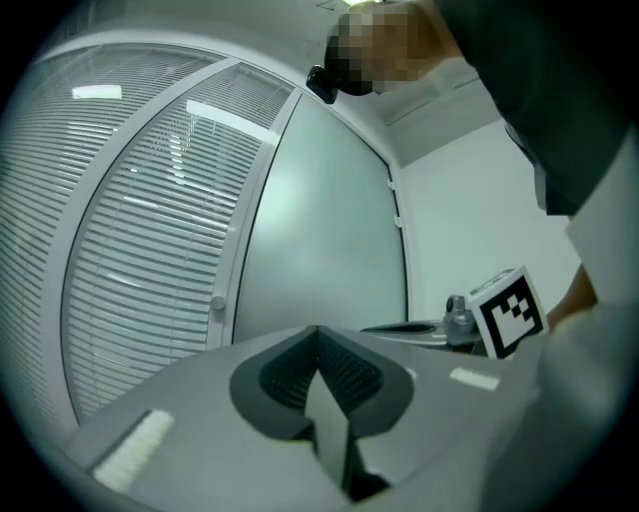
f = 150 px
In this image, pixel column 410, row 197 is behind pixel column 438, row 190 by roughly 16.5 cm.
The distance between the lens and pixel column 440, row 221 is 80.4 cm.
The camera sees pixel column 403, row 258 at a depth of 78.8 cm.
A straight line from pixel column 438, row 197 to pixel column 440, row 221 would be 17.6 cm long.
